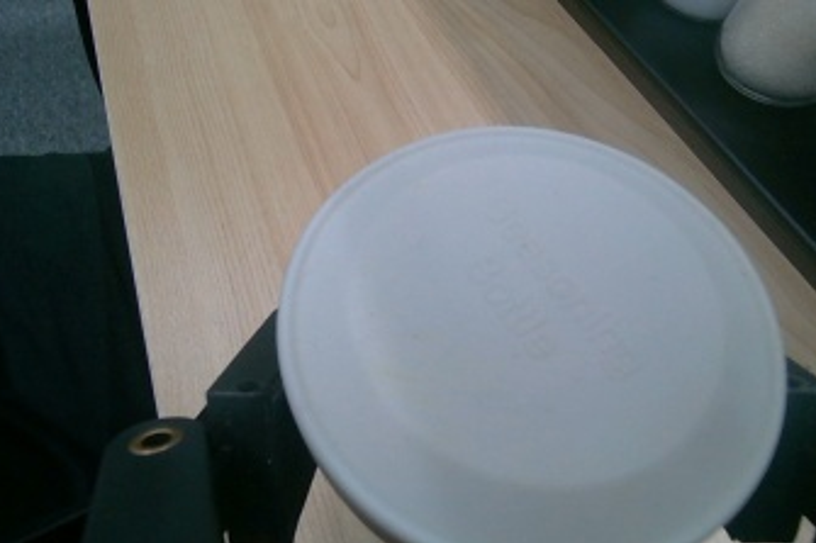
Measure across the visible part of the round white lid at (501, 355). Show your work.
Real span ≈ 6.7 cm
Edge pixels: (278, 355), (783, 355)
Span in pixels = 783 − 278 = 505 px
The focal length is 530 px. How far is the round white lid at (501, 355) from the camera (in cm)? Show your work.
Distance = focal length × real span ÷ span in pixels = 530 × 6.7 ÷ 505 = 7.0 cm
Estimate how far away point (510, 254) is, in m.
0.08
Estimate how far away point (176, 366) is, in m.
0.20
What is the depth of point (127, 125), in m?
0.27
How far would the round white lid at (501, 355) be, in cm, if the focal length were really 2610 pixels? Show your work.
Distance = focal length × real span ÷ span in pixels = 2610 × 6.7 ÷ 505 = 34.6 cm
